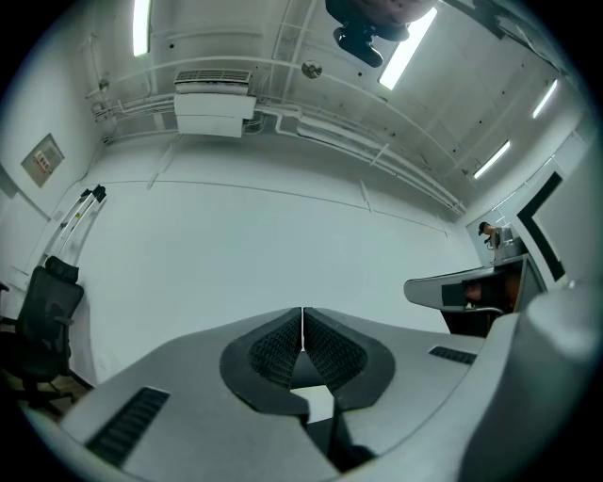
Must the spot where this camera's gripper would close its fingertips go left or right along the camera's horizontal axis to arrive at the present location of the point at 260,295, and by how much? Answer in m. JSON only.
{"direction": "left", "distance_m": 0.259}

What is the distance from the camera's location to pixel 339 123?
142.4cm

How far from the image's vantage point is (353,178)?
5.728 feet

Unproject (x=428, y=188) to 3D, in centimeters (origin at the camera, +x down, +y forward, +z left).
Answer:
(-84.4, 177.5, -205.9)

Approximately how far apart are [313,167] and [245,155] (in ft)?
2.60

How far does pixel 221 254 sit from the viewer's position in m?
0.87

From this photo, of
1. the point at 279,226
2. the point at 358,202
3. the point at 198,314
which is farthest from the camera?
the point at 358,202

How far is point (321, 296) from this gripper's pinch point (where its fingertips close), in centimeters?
90.9

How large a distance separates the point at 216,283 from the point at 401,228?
6.575 ft

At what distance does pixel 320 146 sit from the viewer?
1.92m

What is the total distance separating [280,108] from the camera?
1132 millimetres

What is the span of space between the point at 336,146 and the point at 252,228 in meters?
1.26

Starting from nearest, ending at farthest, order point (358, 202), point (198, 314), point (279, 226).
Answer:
1. point (198, 314)
2. point (279, 226)
3. point (358, 202)

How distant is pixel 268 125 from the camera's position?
149.0 cm

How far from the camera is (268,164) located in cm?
140.6

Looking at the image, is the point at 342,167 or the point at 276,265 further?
the point at 342,167

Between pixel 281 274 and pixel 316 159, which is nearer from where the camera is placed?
pixel 281 274

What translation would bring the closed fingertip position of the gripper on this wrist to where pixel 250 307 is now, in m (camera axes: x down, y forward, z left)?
(0.350, 0.677, 0.314)

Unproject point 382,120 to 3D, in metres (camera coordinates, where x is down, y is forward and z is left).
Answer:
(-1.845, 1.604, -1.236)

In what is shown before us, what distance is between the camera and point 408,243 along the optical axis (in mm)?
1483

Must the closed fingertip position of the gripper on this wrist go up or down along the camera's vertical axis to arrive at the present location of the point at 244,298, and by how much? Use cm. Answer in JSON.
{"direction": "down", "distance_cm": 30.2}

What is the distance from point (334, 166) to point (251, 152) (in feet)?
3.48

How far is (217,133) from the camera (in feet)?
3.86

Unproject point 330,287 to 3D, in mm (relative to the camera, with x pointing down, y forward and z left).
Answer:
(340, 990, -212)

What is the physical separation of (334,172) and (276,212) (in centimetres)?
103.6

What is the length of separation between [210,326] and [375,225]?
1669 mm
